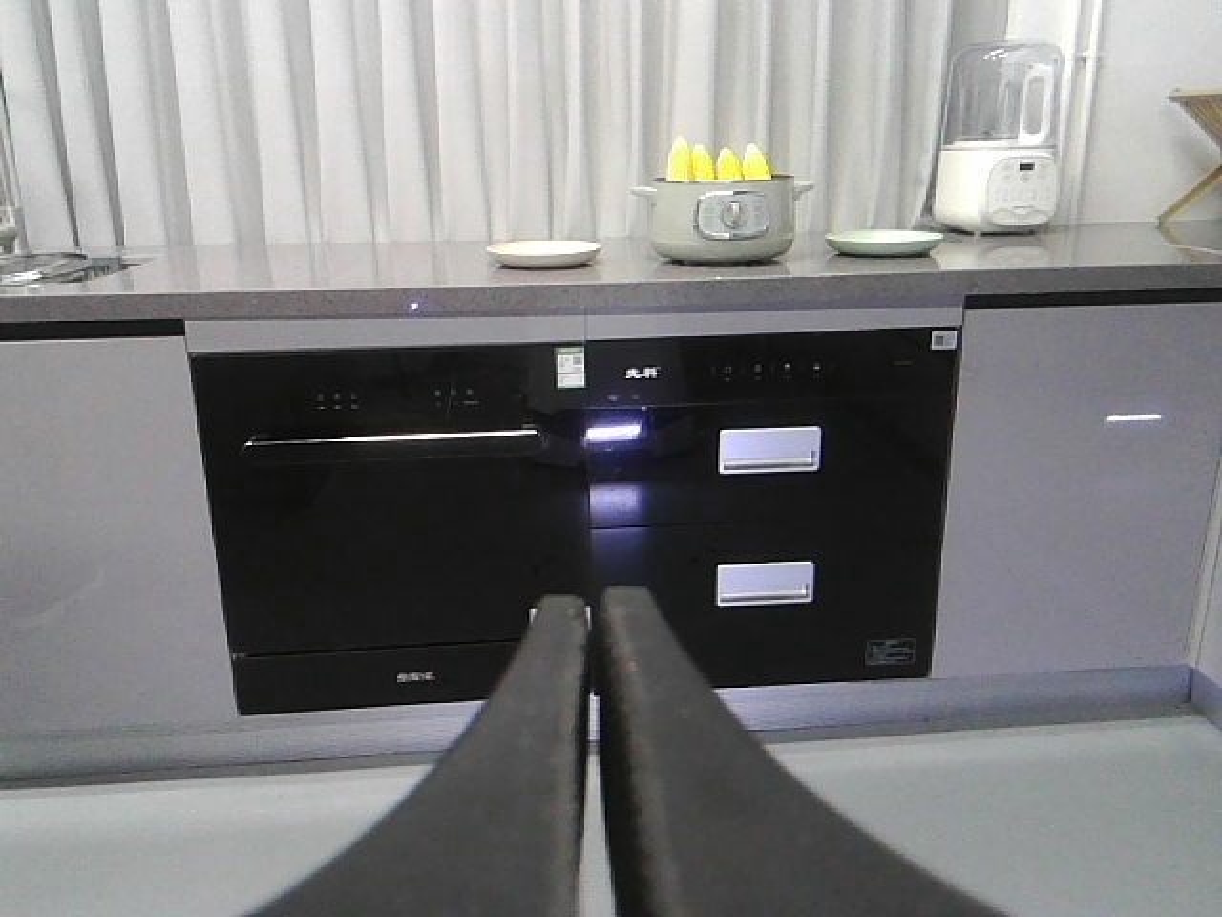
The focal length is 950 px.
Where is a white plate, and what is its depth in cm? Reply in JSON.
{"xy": [531, 253], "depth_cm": 152.0}
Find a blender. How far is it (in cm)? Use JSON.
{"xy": [999, 182], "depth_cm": 180.8}
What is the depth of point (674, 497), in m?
1.516
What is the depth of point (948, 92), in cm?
193.3
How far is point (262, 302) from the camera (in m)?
1.405
